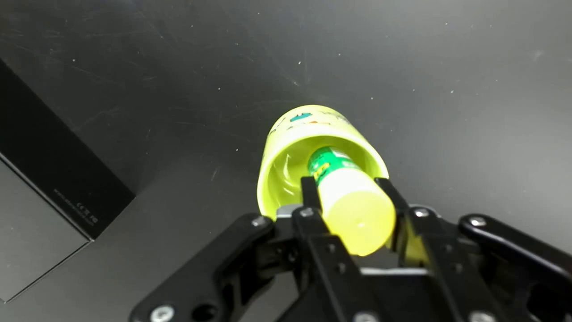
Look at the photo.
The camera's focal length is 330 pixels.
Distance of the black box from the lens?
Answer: 244 millimetres
